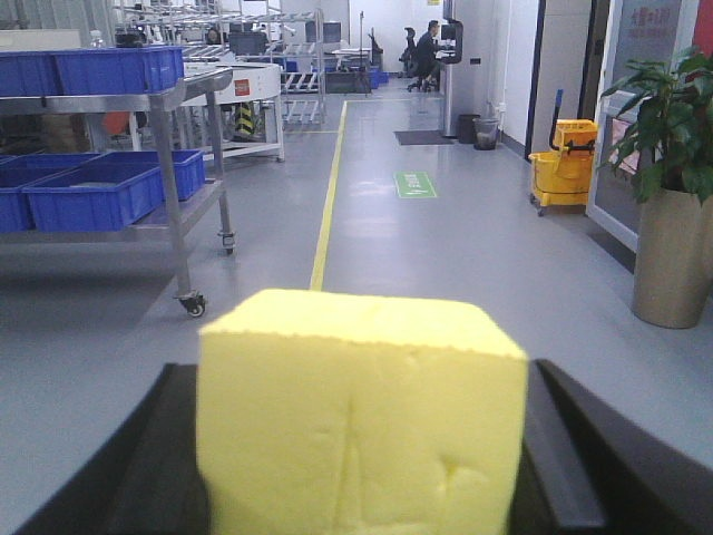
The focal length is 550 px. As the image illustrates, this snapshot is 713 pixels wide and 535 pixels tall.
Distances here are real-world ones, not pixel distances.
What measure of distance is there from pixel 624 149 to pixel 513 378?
7.148 ft

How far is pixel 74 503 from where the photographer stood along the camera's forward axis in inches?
2.93

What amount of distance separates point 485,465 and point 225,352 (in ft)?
0.148

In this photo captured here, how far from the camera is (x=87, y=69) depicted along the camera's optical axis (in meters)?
1.860

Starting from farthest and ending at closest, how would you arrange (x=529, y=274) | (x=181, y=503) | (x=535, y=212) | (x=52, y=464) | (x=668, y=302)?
(x=535, y=212)
(x=529, y=274)
(x=668, y=302)
(x=52, y=464)
(x=181, y=503)

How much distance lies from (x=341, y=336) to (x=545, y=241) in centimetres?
297.8

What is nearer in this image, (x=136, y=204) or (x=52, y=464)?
(x=52, y=464)

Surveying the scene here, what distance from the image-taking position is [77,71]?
6.099 feet

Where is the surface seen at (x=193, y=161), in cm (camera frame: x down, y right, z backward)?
(-40.1, -73.8, -251.8)

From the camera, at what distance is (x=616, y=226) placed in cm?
272.9

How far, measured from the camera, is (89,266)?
8.836 feet

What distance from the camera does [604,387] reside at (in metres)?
1.728

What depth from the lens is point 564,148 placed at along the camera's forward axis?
3107mm

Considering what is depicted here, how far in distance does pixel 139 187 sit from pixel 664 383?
6.366 ft

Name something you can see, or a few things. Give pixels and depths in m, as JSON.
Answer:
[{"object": "yellow foam block", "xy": [363, 418], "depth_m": 0.086}]

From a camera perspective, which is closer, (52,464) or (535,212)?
(52,464)

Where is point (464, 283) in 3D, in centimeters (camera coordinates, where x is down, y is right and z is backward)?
(15.3, 48.0, -244.5)

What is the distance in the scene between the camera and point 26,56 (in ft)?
6.051
